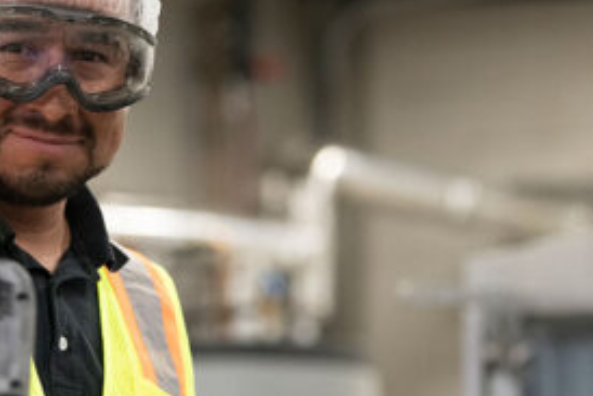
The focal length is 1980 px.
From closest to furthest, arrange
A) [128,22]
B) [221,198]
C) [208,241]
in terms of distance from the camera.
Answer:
1. [128,22]
2. [208,241]
3. [221,198]

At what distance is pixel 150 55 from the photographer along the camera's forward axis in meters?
2.17

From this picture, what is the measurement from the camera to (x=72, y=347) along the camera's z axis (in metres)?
2.14

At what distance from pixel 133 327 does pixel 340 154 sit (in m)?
7.88

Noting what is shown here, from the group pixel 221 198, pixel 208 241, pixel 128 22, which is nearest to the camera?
pixel 128 22

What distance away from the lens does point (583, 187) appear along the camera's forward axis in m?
11.5

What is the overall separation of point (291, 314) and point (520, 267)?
392cm

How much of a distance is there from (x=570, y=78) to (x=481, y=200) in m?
1.10

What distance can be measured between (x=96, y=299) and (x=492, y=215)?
28.8ft

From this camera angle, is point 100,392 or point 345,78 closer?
point 100,392

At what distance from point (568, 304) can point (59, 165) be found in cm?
282

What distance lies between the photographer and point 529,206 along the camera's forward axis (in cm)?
1112

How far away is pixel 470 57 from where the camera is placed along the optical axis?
38.9ft

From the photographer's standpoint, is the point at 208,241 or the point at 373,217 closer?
the point at 208,241

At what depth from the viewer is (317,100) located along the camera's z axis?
39.3 feet

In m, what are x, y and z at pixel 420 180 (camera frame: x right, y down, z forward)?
(0.66, -0.09, 10.64)

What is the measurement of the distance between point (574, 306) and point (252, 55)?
664 cm

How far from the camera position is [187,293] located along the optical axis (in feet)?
33.5

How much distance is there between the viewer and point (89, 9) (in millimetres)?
2101

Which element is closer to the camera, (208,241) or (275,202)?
(208,241)

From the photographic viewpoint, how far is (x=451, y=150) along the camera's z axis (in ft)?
38.8

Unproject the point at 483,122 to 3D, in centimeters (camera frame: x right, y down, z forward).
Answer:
(110, -45, 1178)

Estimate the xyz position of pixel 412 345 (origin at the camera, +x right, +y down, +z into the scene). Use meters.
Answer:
(0.69, 0.87, 11.75)
